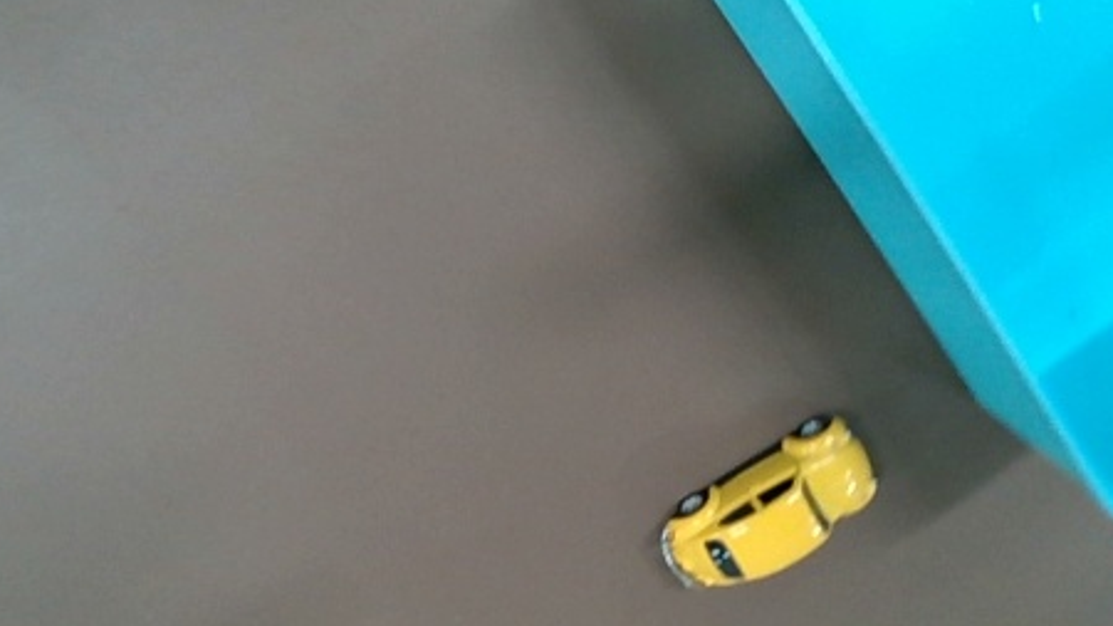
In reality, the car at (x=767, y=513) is 52 millimeters wide.
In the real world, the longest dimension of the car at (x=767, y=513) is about 109 millimeters.
